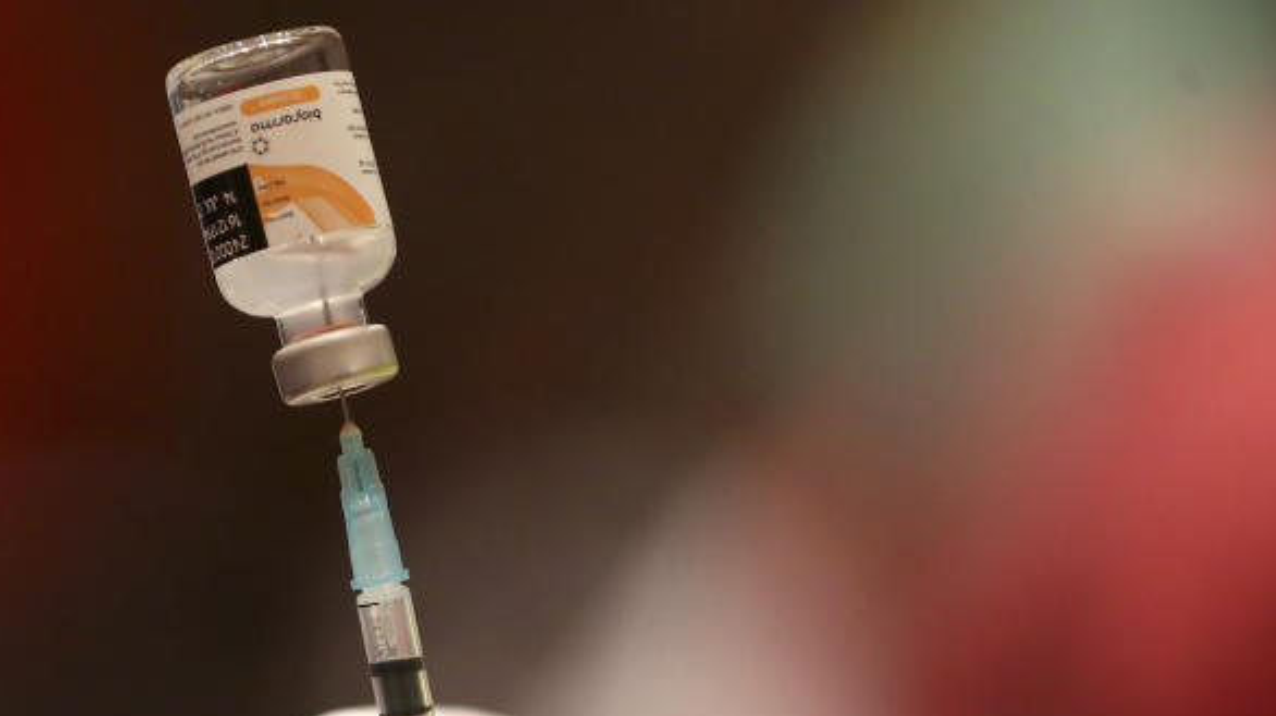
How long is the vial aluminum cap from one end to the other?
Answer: My estimate is 1.3 cm.
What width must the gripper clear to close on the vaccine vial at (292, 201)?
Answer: 1.9 cm wide.
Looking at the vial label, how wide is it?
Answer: I'd say 1.8 cm.
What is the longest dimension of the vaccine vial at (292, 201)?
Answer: Probably 3.8 cm.
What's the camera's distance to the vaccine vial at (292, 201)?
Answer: It's about 22.2 cm away.
